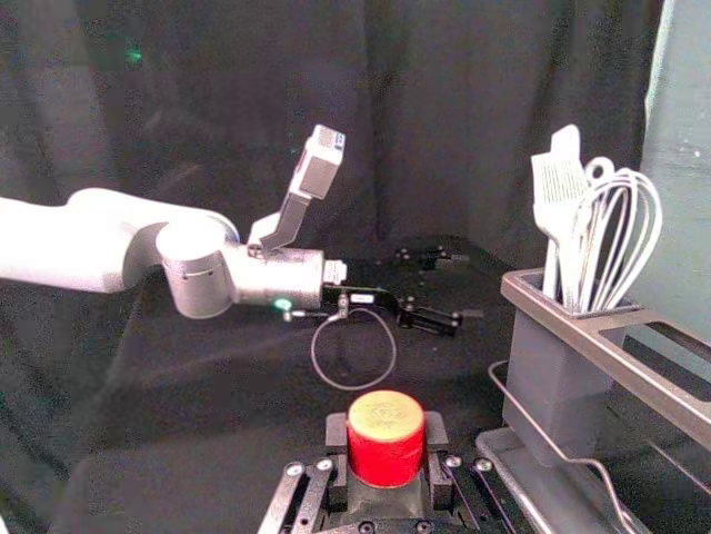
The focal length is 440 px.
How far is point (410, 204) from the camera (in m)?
0.843
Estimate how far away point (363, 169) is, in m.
0.794
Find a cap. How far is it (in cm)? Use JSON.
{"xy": [386, 451], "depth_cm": 12.8}
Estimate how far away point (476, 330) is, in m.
0.548
